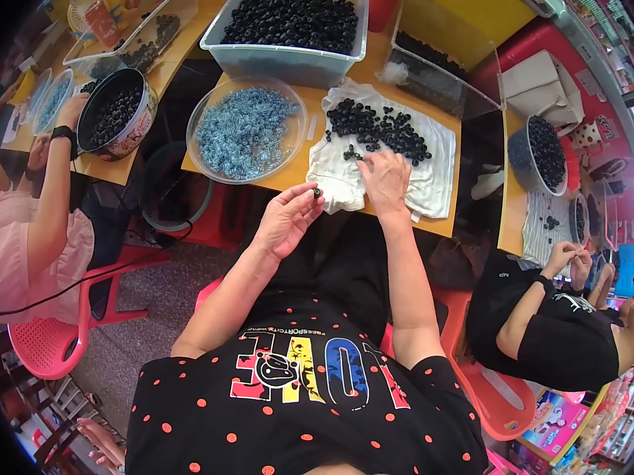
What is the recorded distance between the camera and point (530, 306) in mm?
402

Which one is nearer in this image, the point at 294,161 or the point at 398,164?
the point at 398,164

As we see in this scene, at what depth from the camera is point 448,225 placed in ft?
1.617

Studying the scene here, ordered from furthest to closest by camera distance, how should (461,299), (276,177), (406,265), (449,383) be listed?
1. (461,299)
2. (276,177)
3. (406,265)
4. (449,383)

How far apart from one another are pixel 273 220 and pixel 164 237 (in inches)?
30.86

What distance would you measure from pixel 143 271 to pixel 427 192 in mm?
1120

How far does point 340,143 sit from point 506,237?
0.466 meters

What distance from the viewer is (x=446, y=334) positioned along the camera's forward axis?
2.370 feet

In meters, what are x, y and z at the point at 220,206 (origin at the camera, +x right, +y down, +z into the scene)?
(-0.274, -0.087, 0.651)

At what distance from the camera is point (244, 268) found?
35.8cm

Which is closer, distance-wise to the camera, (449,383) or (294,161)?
(449,383)

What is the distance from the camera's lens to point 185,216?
2.024 feet

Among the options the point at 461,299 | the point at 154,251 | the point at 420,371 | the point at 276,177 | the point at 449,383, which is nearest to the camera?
the point at 449,383

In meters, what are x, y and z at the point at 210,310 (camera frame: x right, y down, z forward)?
(-0.168, 0.114, 0.345)

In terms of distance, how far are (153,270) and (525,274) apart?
1.410 meters

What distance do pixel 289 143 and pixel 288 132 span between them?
24 millimetres

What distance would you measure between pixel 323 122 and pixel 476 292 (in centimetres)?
66.5

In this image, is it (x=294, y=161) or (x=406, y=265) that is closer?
(x=406, y=265)

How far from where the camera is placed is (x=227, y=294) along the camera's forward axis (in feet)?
1.156

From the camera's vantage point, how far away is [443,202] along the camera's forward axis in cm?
48.9

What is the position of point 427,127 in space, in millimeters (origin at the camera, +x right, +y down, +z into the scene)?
(255, -260, 489)

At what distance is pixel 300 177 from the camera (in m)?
0.452

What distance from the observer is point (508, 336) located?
1.370ft
